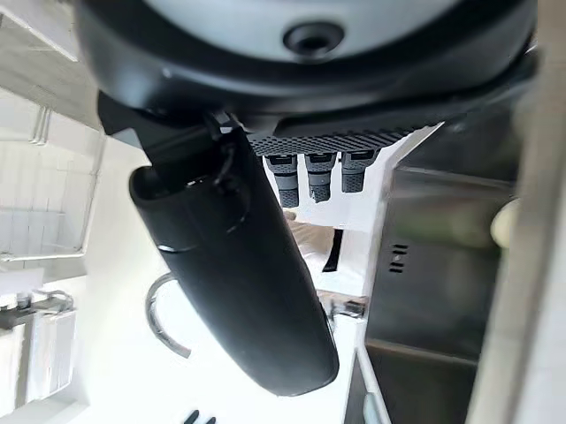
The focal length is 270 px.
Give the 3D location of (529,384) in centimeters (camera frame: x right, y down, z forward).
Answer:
(10.2, 6.7, 10.8)

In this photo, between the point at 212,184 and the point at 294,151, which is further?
the point at 294,151

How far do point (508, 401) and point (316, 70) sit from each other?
157 millimetres

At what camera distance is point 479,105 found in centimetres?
5.6

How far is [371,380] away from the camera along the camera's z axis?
13.78 inches

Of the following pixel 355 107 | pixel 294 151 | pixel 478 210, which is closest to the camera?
pixel 355 107

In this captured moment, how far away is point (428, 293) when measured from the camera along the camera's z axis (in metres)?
0.404

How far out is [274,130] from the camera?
0.064m

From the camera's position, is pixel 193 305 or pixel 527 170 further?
pixel 527 170

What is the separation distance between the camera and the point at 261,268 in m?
0.067

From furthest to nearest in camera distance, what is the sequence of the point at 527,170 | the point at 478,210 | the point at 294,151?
the point at 478,210
the point at 527,170
the point at 294,151

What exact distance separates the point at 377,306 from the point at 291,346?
0.381 m

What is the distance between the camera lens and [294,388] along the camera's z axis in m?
0.090

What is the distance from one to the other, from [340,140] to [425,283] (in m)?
0.401

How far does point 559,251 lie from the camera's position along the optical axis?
0.340 ft

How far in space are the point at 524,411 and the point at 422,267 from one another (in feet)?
1.052

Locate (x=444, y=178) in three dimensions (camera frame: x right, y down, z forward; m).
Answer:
(0.241, -0.063, 0.397)

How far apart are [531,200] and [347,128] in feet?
0.361

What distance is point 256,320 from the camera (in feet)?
0.240

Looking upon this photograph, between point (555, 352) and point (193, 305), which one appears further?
point (555, 352)

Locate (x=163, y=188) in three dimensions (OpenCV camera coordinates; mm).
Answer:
(-27, -8, 61)

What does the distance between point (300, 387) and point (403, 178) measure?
38.6 cm

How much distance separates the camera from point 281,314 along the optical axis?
74mm
